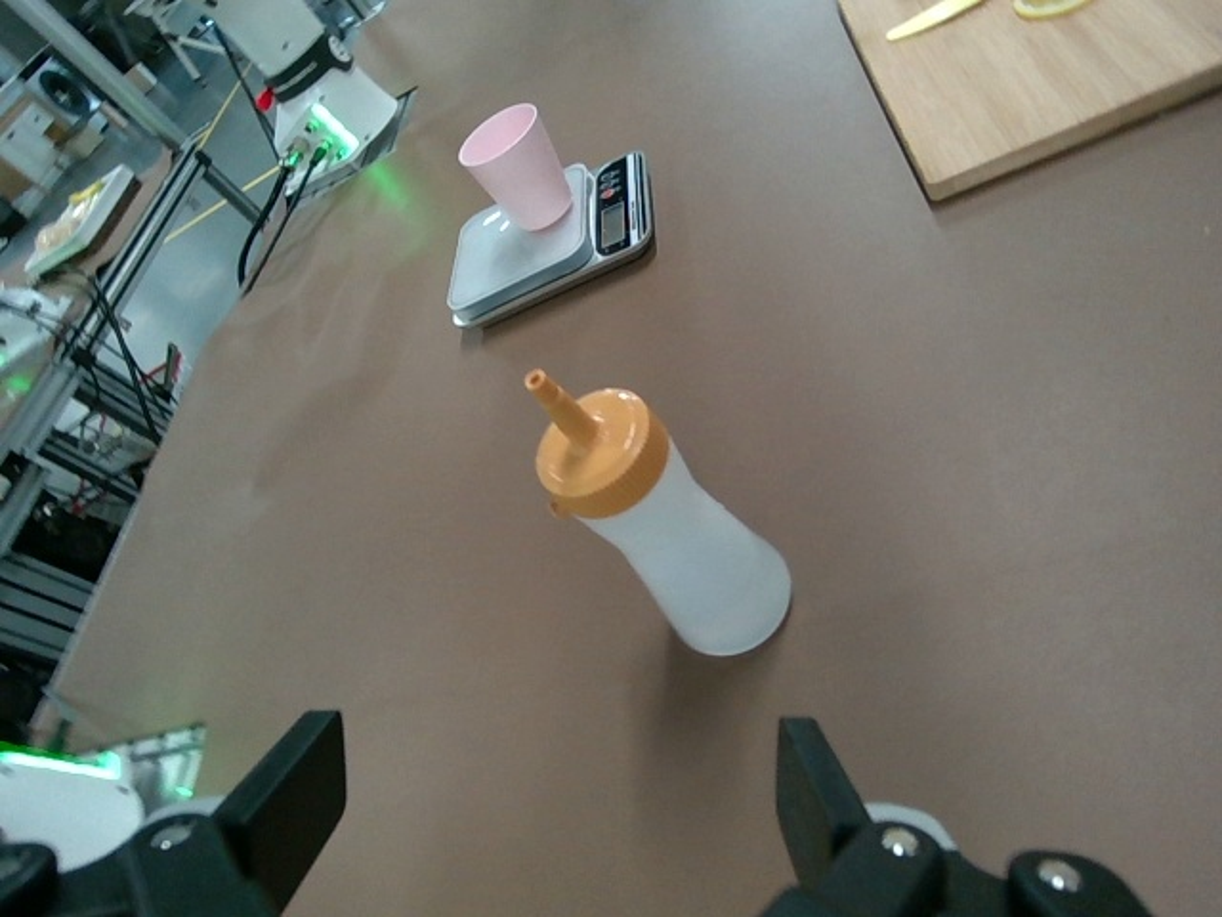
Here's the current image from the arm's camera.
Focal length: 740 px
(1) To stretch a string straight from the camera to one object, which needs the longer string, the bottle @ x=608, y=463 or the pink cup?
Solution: The pink cup.
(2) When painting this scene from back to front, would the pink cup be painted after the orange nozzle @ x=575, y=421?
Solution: No.
